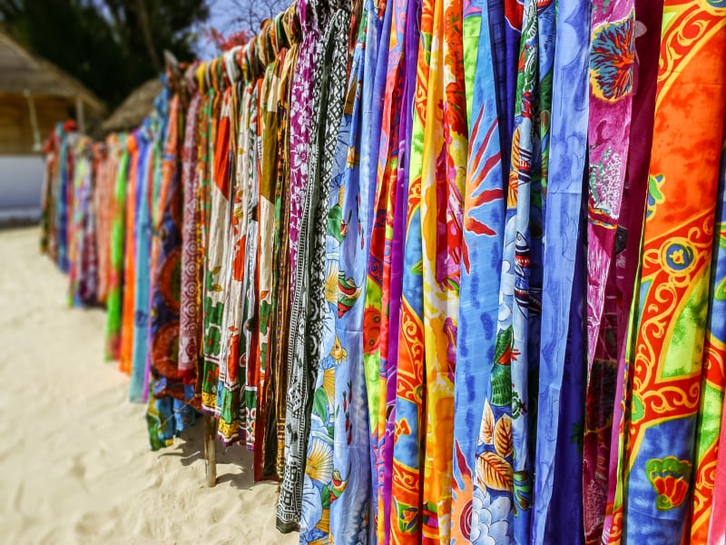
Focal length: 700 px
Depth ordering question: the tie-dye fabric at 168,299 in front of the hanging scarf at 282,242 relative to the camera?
no
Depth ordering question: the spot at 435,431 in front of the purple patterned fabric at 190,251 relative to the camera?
yes
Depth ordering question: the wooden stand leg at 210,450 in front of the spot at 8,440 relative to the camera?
yes
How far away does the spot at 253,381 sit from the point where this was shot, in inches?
The spot at 253,381 sits 91.1 inches from the camera.
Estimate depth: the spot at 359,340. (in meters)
The spot at 359,340 appears at a camera distance of 1.860 meters.
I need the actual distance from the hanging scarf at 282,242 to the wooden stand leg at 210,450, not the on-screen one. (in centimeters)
The wooden stand leg at 210,450 lies at a distance from the hanging scarf at 282,242 of about 91.6 centimeters.
